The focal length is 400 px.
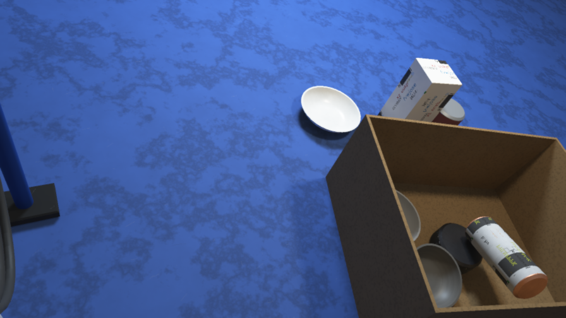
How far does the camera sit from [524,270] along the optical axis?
0.574m

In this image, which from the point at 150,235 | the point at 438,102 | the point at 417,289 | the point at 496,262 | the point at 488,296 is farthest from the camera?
the point at 438,102

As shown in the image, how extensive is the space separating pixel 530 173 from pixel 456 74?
17.31 inches

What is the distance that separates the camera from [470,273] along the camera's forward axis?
69.5 centimetres

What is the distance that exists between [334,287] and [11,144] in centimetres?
46.6

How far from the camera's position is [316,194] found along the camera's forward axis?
2.324ft

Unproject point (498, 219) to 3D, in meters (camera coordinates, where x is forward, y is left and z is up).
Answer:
(0.801, -0.434, -0.122)

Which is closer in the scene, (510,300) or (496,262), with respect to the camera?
(496,262)

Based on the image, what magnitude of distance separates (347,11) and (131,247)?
91.6 cm

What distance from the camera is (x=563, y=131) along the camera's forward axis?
1099 mm

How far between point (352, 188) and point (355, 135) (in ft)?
0.277

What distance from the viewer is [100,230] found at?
1.821 ft

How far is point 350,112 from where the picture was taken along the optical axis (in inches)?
33.56

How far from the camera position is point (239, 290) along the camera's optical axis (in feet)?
1.838

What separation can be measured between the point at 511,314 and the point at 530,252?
0.332m

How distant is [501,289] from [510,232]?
144 mm

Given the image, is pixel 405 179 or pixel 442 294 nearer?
pixel 442 294

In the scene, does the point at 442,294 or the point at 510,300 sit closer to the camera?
the point at 442,294

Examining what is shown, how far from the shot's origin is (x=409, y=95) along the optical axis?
74.6 cm

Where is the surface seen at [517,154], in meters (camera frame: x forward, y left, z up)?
(0.756, -0.447, 0.008)

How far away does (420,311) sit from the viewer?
0.458 metres

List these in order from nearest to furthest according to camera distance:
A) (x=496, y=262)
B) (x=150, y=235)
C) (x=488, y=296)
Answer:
(x=150, y=235), (x=496, y=262), (x=488, y=296)

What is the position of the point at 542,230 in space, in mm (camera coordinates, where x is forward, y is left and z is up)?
(744, -486, -134)
